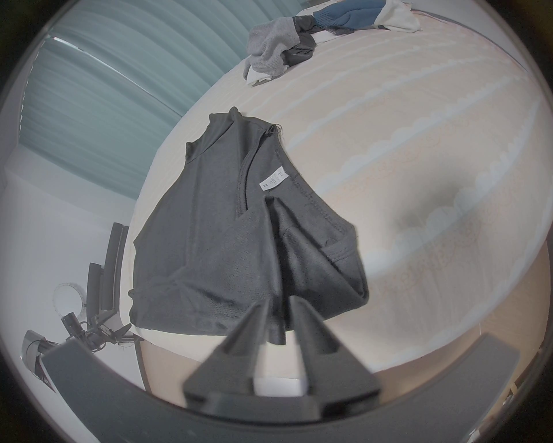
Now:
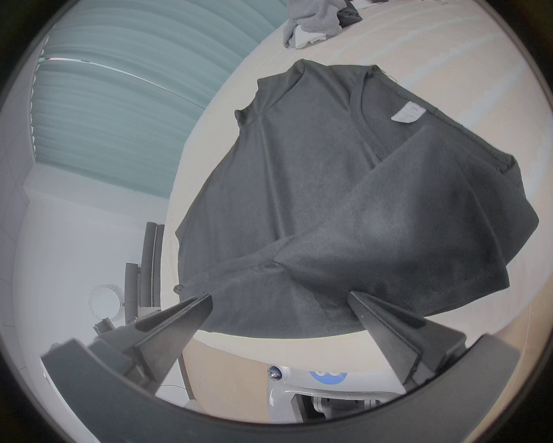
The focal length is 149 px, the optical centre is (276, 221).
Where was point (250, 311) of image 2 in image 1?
[169, 313]
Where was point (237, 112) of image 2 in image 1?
[188, 144]
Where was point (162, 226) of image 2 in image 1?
[127, 228]
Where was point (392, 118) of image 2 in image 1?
[260, 183]
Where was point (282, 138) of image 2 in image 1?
[203, 183]
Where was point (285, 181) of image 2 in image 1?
[195, 221]
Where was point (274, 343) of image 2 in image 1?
[182, 339]
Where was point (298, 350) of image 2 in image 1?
[193, 345]
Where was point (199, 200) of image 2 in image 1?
[152, 217]
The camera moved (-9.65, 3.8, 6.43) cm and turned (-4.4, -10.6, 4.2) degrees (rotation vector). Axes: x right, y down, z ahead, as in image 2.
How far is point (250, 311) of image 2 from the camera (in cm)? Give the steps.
Same point in image 1: (169, 313)
Lens distortion: too large to triangulate
Depth ≈ 16.6 cm
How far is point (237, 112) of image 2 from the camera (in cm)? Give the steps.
Same point in image 1: (188, 144)
Lens distortion: too large to triangulate
Depth ≈ 30.2 cm
